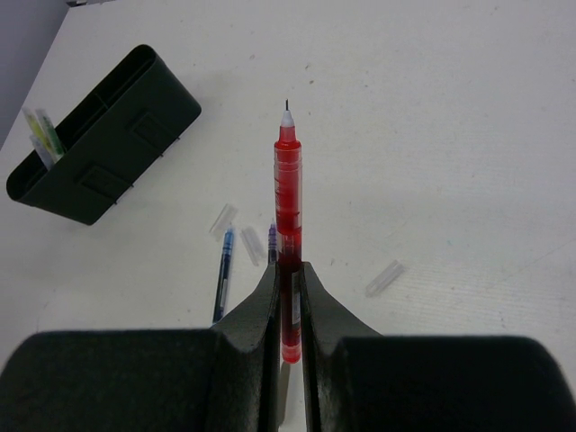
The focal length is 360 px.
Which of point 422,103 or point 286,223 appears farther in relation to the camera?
point 422,103

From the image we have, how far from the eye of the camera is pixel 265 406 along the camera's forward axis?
82 mm

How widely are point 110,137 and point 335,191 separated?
27.7 cm

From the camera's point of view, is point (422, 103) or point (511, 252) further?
point (422, 103)

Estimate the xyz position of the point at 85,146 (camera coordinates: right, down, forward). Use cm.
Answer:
(-24.3, -8.8, 40.8)

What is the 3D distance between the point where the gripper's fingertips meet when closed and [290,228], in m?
0.03

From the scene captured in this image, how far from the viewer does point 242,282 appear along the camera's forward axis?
385 mm

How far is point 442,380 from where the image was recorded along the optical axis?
0.03 m

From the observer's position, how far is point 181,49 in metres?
0.55

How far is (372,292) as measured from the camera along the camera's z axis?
337 millimetres

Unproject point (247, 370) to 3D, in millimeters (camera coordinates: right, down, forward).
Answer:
(-7, 22, 52)

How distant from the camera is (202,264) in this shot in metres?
0.41

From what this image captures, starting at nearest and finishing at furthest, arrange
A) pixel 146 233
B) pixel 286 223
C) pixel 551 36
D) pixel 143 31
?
pixel 286 223 → pixel 551 36 → pixel 146 233 → pixel 143 31

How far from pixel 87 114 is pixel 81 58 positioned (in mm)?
292

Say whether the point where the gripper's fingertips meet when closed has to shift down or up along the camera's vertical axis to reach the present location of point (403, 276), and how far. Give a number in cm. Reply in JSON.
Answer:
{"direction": "down", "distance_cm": 3.4}

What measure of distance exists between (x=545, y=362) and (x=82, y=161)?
482 millimetres

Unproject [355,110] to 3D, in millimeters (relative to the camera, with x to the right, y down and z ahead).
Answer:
(71, -129, 410)

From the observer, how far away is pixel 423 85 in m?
0.39

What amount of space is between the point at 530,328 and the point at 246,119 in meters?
0.38

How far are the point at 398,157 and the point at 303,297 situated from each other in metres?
0.29

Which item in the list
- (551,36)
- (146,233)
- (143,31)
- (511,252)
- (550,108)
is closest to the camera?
(511,252)

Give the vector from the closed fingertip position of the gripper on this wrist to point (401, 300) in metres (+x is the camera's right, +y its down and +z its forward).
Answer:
(0.100, 0.055, 0.177)

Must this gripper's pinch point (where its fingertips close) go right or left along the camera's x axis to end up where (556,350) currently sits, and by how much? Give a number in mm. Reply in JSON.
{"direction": "right", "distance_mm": 26}

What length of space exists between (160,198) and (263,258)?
17.6cm

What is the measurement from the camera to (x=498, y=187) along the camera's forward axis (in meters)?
0.33

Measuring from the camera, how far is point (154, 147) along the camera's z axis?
0.47m

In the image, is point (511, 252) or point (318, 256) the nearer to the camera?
point (511, 252)
